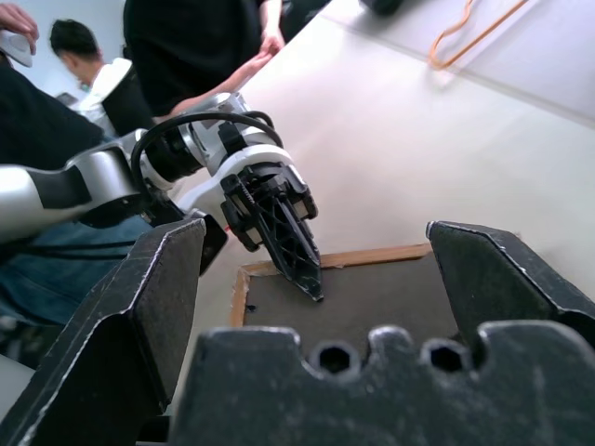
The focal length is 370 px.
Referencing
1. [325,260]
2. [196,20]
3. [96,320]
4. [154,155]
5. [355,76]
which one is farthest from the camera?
[196,20]

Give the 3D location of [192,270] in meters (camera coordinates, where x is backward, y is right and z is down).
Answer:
(-0.090, -0.024, 0.012)

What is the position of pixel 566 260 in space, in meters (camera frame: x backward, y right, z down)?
(-0.192, 0.145, 0.020)

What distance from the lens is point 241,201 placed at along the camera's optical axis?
24.2 cm

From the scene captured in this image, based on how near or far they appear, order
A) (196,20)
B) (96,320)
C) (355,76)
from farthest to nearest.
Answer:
(196,20)
(355,76)
(96,320)

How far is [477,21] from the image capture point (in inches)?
13.84

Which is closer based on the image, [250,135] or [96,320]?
[96,320]

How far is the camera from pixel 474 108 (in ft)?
0.97

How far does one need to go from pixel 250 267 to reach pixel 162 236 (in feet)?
0.57

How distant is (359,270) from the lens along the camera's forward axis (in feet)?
0.74

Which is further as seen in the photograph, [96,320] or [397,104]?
[397,104]

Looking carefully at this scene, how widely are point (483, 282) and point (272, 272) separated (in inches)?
6.90

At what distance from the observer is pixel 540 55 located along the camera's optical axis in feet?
0.93

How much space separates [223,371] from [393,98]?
14.55 inches

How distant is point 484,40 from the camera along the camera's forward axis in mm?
331

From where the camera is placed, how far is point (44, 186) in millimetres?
311

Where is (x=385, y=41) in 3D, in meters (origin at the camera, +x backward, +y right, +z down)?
(-0.443, 0.113, -0.221)

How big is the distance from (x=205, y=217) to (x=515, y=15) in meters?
0.33

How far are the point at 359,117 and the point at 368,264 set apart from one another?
0.21 m

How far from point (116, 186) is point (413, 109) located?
280 mm

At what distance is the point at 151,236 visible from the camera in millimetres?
78

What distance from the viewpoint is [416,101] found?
0.34 m

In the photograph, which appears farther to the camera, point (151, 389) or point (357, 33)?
point (357, 33)
